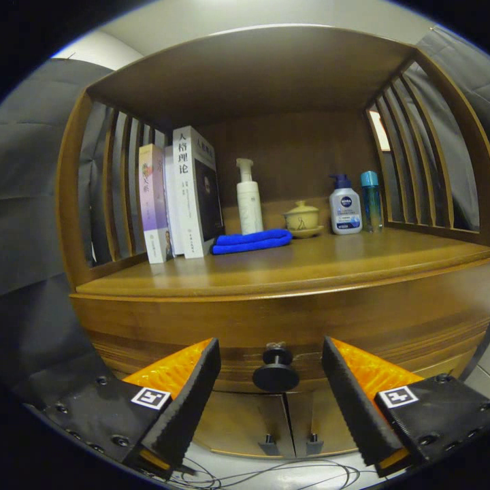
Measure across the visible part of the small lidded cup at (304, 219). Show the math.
Real span: about 6.7 cm
Opposite edges: (286, 223), (319, 216)
Span in pixels = sqrt((319 - 286)^2 + (223 - 216)^2) = 34 px
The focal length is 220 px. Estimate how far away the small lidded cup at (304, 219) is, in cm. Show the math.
Distance from the camera = focal length * real span / span in pixels = 220 * 6.7 / 34 = 43.4 cm
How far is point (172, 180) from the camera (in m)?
0.344
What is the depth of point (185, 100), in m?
0.315
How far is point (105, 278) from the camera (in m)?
0.249
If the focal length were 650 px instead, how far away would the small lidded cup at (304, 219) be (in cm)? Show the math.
Distance from the camera = focal length * real span / span in pixels = 650 * 6.7 / 34 = 128.1 cm
